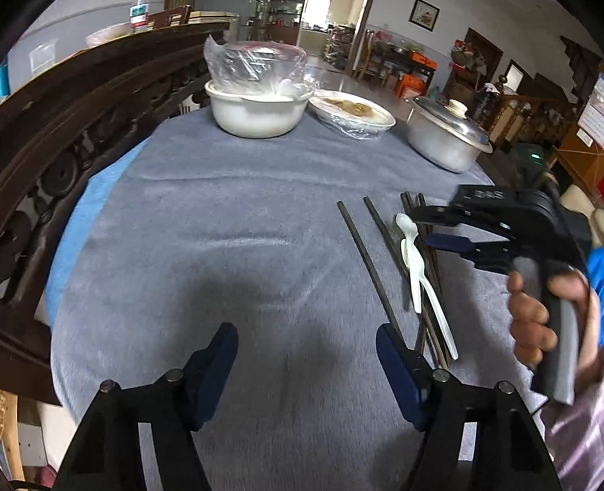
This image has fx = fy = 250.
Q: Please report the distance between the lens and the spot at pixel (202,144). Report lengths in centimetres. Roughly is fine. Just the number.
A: 33
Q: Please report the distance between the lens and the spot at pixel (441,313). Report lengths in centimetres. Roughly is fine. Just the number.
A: 21
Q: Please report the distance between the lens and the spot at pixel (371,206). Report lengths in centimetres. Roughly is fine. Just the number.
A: 30
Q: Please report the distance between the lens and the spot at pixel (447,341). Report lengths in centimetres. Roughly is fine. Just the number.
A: 19
